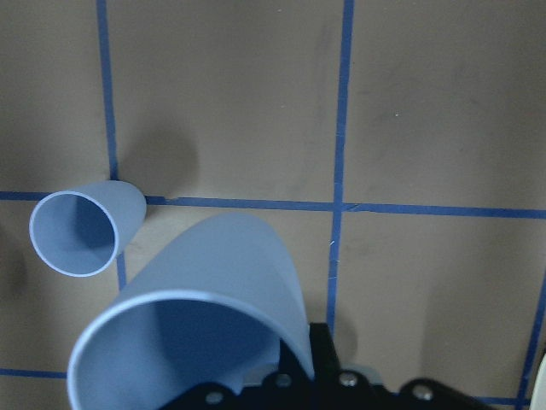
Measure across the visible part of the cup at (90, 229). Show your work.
Real size: about 10.4 cm
Opposite edges: (33, 244), (144, 216)
Size in pixels = sqrt((144 - 33)^2 + (244 - 216)^2) = 114 px
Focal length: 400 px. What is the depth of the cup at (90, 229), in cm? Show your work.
Depth = focal length * real size / size in pixels = 400 * 10.4 / 114 = 36.5 cm
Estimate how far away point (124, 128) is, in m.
0.42
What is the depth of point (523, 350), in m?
0.46
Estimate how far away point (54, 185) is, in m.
0.44
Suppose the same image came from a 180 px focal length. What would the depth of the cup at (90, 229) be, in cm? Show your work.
Depth = focal length * real size / size in pixels = 180 * 10.4 / 114 = 16.4 cm
